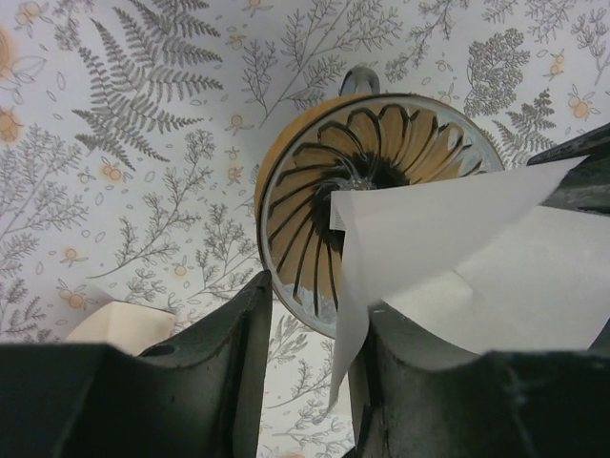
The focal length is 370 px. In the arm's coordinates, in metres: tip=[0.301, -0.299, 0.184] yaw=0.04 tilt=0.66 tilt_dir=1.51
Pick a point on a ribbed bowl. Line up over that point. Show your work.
Ribbed bowl: at (388, 140)
Where the gripper would land: (301, 259)
Offset right in the image: about 0.040 m
Offset up in the image: about 0.054 m
Image right, in the arm's axes = (cos(yaw), sin(yaw)) = (cos(0.04), sin(0.04)) = (0.999, 0.040)
Image up, in the arm's axes = (-sin(yaw), cos(yaw)) = (-0.040, 0.999)
Move = offset right * image right + offset up * image up = 0.040 * (0.999, 0.040) + 0.054 * (-0.040, 0.999) = (0.038, 0.056) m
Goal = tip + move = (0.301, -0.299) + (0.038, 0.056) = (0.339, -0.243) m
Length of the move = sqrt(0.038^2 + 0.056^2) = 0.068 m
Already lined up (within 0.02 m)? 0.068 >= 0.02, so no
